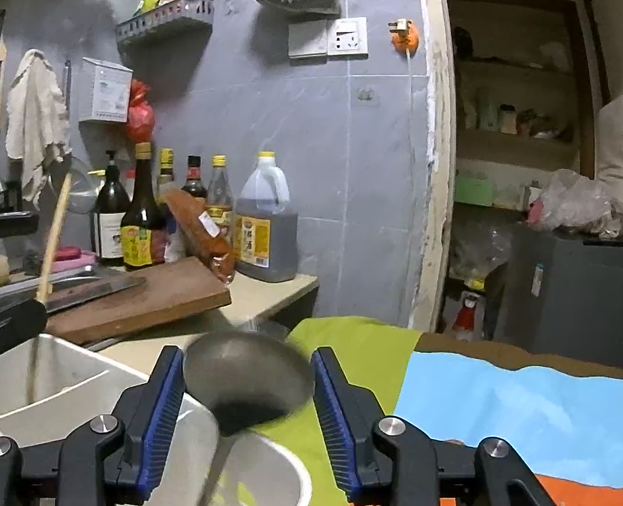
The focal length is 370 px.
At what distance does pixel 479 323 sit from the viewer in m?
1.579

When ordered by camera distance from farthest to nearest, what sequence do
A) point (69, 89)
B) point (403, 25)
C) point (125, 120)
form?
point (125, 120) > point (69, 89) > point (403, 25)

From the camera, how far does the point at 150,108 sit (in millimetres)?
809

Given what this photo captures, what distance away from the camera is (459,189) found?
5.534 ft

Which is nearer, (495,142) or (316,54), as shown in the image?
(316,54)

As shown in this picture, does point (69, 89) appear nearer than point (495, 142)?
Yes

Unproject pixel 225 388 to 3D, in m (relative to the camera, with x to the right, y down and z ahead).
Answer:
(-0.028, 0.047, 0.117)

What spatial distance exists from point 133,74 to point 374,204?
0.721m

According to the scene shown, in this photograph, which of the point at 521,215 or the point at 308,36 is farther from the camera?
the point at 521,215

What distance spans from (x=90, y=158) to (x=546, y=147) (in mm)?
2024

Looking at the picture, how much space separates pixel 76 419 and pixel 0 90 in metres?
0.751

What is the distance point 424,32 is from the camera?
603mm

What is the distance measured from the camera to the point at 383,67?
644mm

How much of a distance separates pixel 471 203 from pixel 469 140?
14.19 inches

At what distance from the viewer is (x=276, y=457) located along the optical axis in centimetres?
10.9

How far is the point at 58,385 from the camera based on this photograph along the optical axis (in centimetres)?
15.8

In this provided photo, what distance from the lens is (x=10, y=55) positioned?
1.602 ft

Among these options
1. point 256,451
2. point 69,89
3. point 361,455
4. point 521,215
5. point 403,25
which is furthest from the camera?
point 521,215

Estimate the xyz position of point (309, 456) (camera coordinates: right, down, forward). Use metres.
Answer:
(0.004, 0.156, 0.251)

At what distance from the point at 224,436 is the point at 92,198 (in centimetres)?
77.4

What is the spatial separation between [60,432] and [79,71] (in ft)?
2.832

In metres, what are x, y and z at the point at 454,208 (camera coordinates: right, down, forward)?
(0.764, -0.230, 1.814)

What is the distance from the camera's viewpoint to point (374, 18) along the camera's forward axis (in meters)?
0.626
